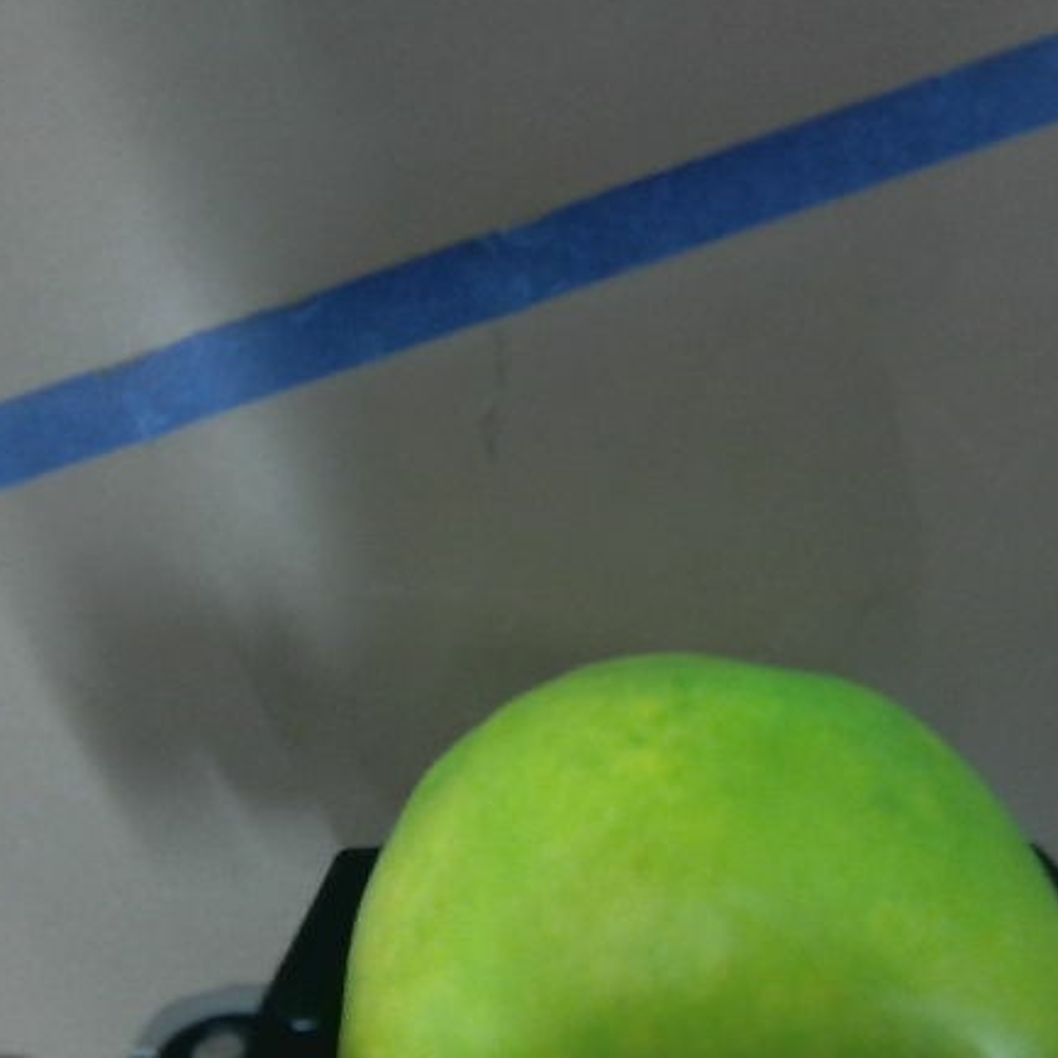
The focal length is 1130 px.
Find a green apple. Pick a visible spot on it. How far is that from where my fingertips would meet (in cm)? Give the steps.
Where the fingertips would meet: pixel (684, 882), depth: about 16.0 cm
Green apple: pixel (678, 856), depth: about 11.9 cm
Ahead = object depth - fingertip depth = 11.9 - 16.0 = -4.1 cm
Right of the fingertips: about -0.4 cm
Down from the fingertips: about -1.8 cm
Straight-line distance = sqrt(ahead^2 + right^2 + down^2) = sqrt((-4.1)^2 + (-0.4)^2 + (-1.8)^2) = 4.5 cm
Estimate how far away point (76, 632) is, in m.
0.156
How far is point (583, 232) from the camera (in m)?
0.147
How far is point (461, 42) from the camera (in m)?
0.139
